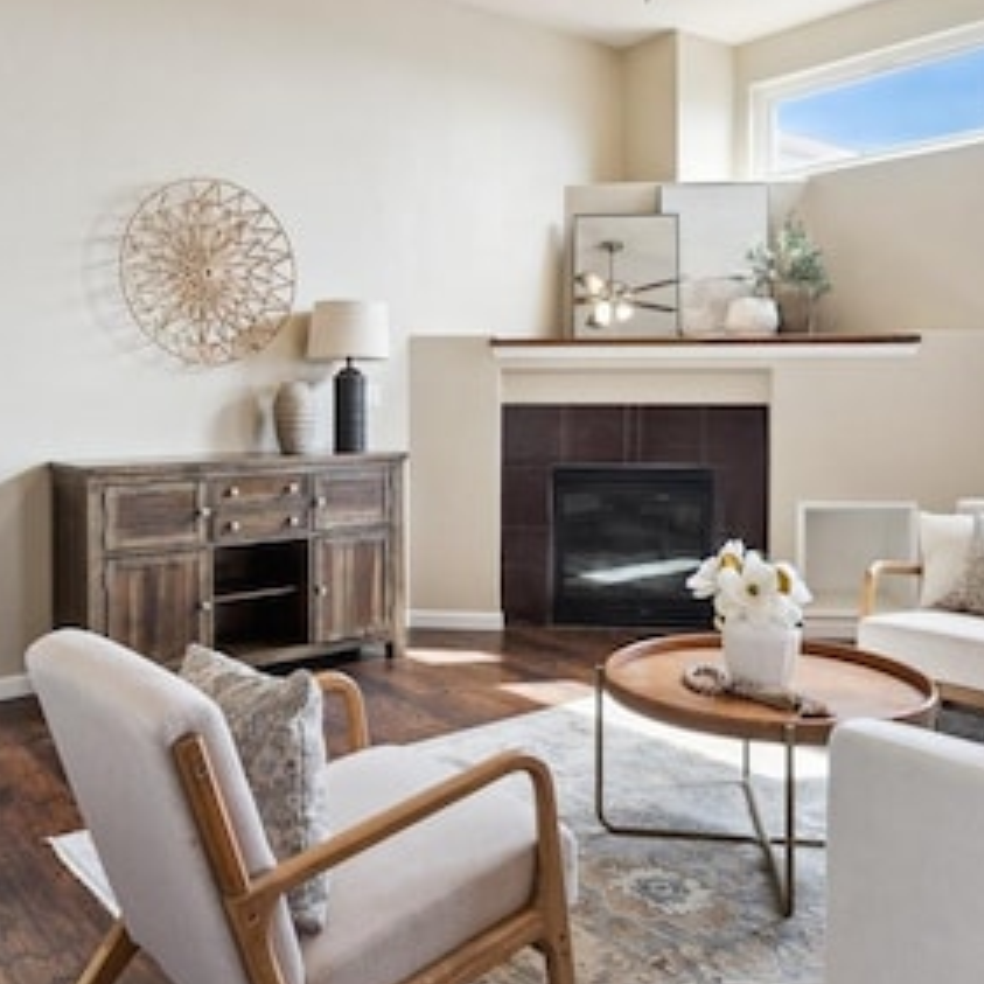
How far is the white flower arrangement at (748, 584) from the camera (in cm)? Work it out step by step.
Opposite edges: (686, 585), (807, 585)
Real span ≈ 31.5 cm
Span in pixels = 807 - 686 = 121 px
Focal length ≈ 1030 px
Depth = focal length × real span / span in pixels = 1030 × 31.5 / 121 = 268.1 cm
